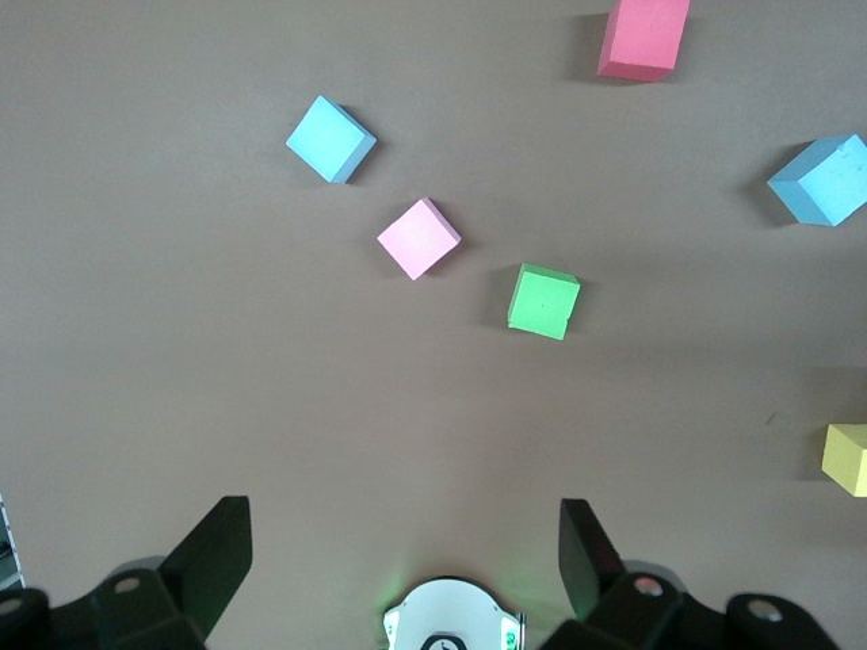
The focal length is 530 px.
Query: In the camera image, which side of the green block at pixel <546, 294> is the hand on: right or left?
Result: left
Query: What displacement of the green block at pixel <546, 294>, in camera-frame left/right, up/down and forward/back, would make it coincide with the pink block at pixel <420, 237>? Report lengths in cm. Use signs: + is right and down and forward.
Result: (-13.0, -5.9, -0.2)
